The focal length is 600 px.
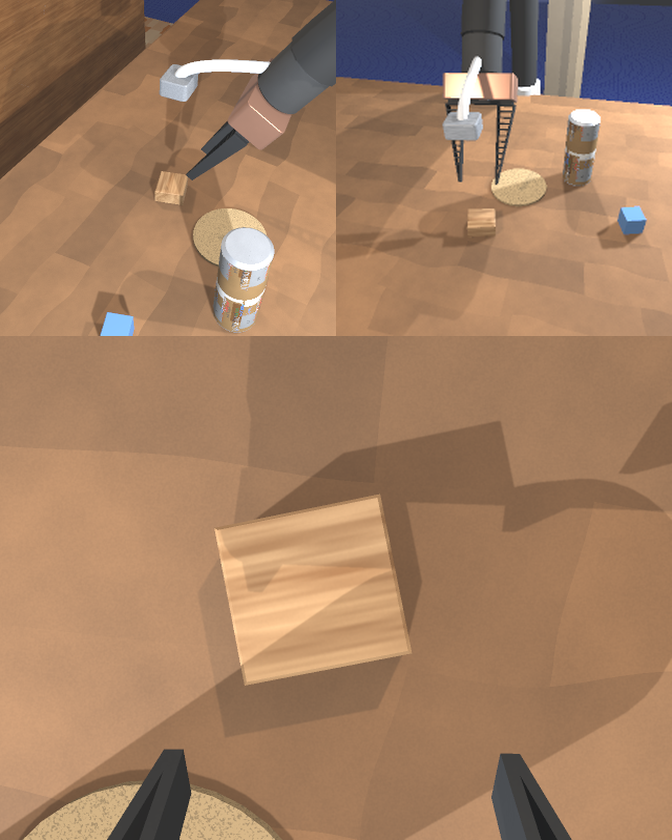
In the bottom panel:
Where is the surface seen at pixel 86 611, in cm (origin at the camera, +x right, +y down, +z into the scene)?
(-7.4, 0.7, 17.7)

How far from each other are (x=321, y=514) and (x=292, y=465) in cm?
2.9

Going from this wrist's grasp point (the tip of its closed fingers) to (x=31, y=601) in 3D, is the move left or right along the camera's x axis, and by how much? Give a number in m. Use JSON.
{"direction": "left", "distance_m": 0.091}

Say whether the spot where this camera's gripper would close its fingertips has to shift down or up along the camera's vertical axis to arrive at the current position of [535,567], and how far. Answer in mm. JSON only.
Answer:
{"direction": "up", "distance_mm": 39}

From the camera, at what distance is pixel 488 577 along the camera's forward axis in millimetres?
172

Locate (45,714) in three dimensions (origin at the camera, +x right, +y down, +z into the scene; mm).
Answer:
(-86, 37, 177)

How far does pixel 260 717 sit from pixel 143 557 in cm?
5.8

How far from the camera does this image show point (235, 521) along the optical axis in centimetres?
17.5

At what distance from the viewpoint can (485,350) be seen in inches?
6.82

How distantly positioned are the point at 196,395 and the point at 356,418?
48 mm

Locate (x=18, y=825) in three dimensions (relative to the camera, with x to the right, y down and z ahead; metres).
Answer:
(-0.094, 0.070, 0.176)

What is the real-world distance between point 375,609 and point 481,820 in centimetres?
7.1

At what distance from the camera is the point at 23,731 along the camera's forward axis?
177 mm

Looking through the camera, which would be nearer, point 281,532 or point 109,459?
point 281,532

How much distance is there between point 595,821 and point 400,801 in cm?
5.5

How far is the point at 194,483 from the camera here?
17.6 cm

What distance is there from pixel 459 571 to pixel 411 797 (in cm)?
6.6

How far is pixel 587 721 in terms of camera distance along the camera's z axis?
170 millimetres

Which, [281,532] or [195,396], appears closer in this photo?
[281,532]

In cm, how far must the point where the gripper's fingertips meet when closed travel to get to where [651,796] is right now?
10.9

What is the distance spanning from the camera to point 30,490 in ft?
0.58

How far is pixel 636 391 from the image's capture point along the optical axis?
0.561 feet

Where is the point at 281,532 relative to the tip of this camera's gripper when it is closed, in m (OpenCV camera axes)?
(-0.015, -0.048, 0.045)

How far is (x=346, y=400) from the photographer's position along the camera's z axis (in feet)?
0.57
